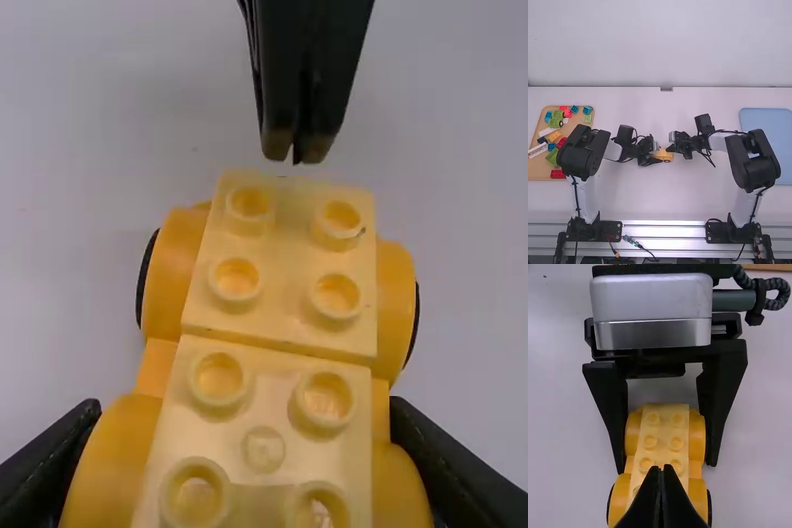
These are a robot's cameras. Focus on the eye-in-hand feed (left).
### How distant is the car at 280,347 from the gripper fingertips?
3.3 centimeters

